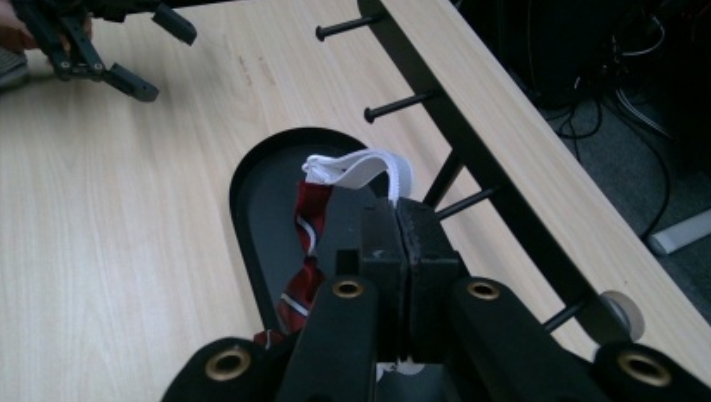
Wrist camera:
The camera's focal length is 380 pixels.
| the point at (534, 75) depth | 136.0cm |
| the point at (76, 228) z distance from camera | 33.9cm |
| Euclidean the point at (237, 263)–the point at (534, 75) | 137.1cm |
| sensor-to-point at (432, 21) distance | 54.5cm |
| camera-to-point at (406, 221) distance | 9.4cm |
